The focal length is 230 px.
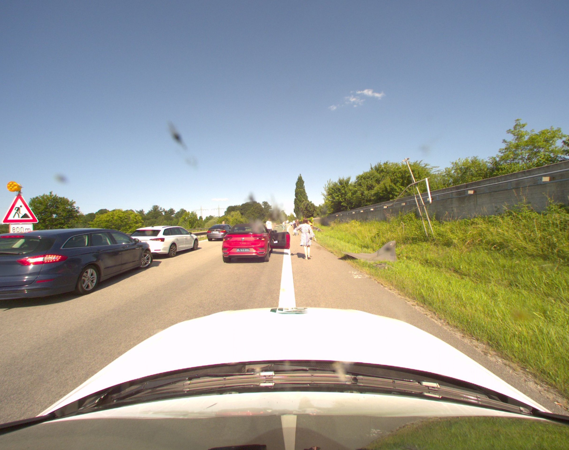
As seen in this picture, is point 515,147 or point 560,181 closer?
point 560,181

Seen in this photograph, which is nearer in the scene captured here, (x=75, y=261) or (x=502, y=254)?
(x=75, y=261)

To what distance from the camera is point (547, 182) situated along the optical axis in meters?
6.09

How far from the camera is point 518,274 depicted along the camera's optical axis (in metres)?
5.19

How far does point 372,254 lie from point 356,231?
6.89 meters

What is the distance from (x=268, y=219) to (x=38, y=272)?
57.6ft

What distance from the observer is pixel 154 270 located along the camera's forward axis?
7.62 m

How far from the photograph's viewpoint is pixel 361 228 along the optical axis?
18.2m

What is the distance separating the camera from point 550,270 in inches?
189

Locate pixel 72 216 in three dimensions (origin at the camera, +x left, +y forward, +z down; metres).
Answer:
(30.33, 32.91, -1.18)

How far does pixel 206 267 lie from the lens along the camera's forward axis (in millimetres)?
7844

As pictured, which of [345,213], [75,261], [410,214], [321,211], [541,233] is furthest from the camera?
[321,211]

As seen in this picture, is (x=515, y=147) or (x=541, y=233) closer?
(x=541, y=233)

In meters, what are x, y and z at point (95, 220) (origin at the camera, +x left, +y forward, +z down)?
(32.99, 40.30, -0.73)

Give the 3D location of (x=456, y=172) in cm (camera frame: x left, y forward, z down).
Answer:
(-842, 1099, -254)

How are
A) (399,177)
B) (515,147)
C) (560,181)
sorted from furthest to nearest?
(399,177) > (515,147) > (560,181)

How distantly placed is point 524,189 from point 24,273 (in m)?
12.7

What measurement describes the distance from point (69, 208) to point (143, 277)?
37.3 meters

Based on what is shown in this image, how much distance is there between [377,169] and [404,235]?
14841 millimetres

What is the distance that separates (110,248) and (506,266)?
33.0ft

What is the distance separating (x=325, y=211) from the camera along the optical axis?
156 ft

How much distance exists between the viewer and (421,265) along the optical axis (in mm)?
7268

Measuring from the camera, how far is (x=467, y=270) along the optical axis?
6.35m
